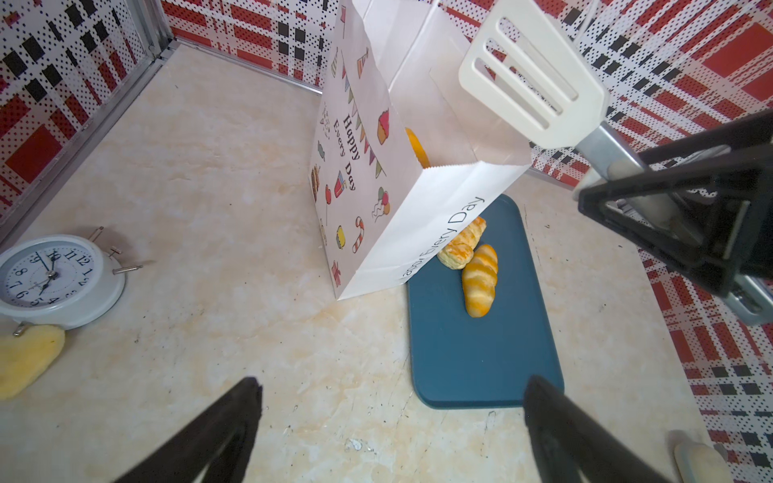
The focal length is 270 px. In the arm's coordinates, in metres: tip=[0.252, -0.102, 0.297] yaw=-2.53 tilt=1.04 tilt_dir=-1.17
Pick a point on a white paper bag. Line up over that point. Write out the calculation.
White paper bag: at (393, 208)
Where the gripper would land: (311, 407)
Error right in the image ≈ 0.024 m
Error up in the image ≈ 0.123 m
Image right, in the arm's axes = (cos(yaw), sin(yaw)) = (cos(-2.53), sin(-2.53)) = (-0.819, -0.574)
Image up, in the arm's axes = (-sin(yaw), cos(yaw)) = (0.574, -0.819)
Move = error right * image right + error up * image up = 0.024 * (-0.819, -0.574) + 0.123 * (0.574, -0.819) = (0.051, -0.115) m
Goal = tip + move = (0.252, -0.102) + (0.051, -0.115) = (0.303, -0.217) m
Distance to move = sqrt(0.051^2 + (-0.115)^2) = 0.126 m
Already lined up (within 0.02 m)? 0.126 >= 0.02, so no
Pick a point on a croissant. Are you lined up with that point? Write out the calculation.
Croissant: at (479, 274)
Where the gripper would land: (311, 407)
Error right in the image ≈ 0.240 m
Error up in the image ≈ 0.175 m
Image right, in the arm's axes = (cos(yaw), sin(yaw)) = (cos(-2.53), sin(-2.53)) = (-0.819, -0.574)
Image up, in the arm's axes = (-sin(yaw), cos(yaw)) = (0.574, -0.819)
Move = error right * image right + error up * image up = 0.240 * (-0.819, -0.574) + 0.175 * (0.574, -0.819) = (-0.096, -0.281) m
Goal = tip + move = (0.252, -0.102) + (-0.096, -0.281) = (0.156, -0.383) m
Distance to move = sqrt((-0.096)^2 + (-0.281)^2) = 0.297 m
Lined up (within 0.02 m)? 0.297 >= 0.02, so no
